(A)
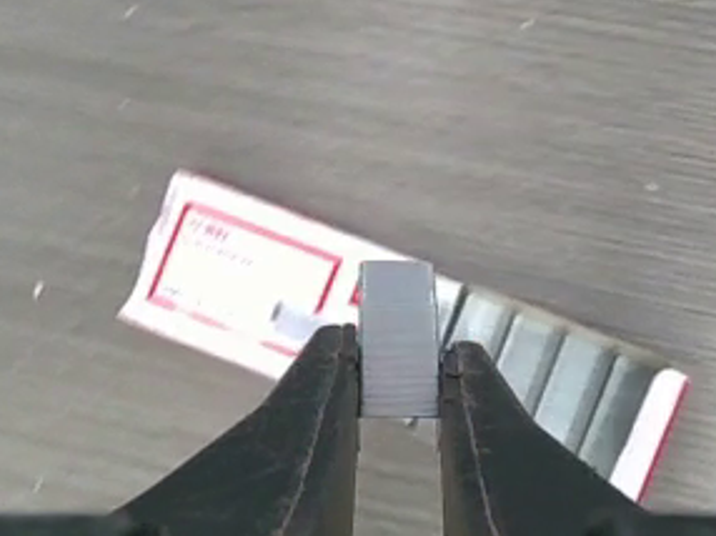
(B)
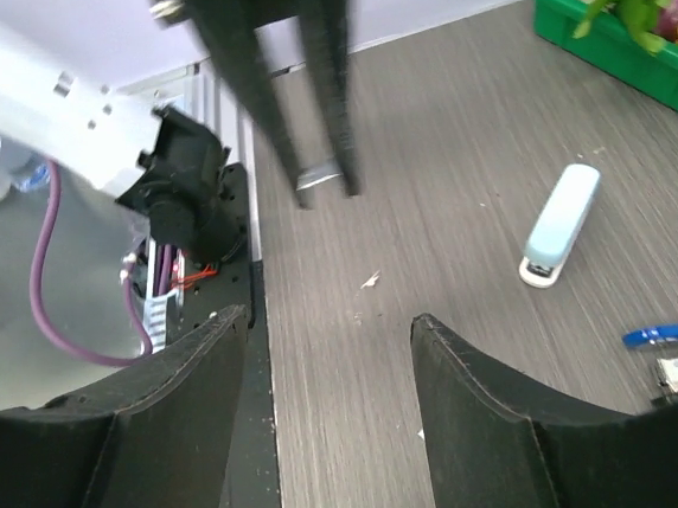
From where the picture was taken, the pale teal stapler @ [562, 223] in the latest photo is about 35 cm away.
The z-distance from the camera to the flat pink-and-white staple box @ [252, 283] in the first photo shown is 24 cm.
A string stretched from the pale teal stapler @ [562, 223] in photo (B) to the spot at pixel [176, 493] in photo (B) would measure 34 cm.
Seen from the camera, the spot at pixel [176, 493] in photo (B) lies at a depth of 8 cm.
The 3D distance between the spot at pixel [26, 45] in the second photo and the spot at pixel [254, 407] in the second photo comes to 31 cm.
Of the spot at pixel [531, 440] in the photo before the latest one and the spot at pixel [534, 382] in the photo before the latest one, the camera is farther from the spot at pixel [534, 382] in the photo before the latest one.
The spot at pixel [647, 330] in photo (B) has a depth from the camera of 31 cm.
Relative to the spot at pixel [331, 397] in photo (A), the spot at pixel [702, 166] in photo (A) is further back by 12 cm.
